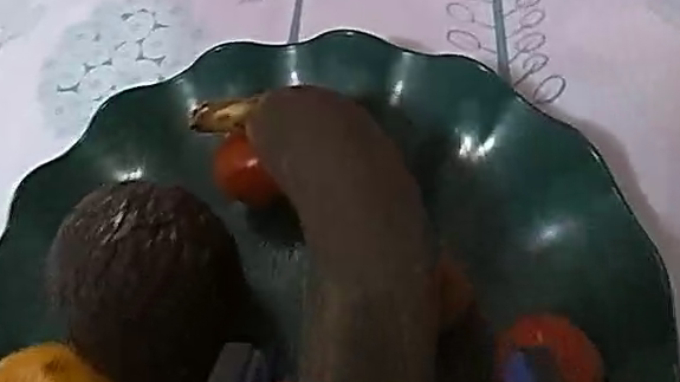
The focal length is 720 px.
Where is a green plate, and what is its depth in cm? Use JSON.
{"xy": [537, 222], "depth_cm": 22.2}
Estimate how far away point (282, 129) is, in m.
0.205
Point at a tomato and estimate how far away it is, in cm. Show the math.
Location: (241, 175)
Edges: (221, 142), (261, 208)
Size in the image = √((261 − 221)² + (208 − 142)²) = 77 px
Physical size ≈ 2.6 cm
Depth = focal length × physical size / size in the image = 720 × 2.6 / 77 = 24.3 cm
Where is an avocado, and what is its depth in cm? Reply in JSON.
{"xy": [143, 266], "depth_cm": 18.7}
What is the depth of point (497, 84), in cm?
23.6
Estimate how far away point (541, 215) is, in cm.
22.1
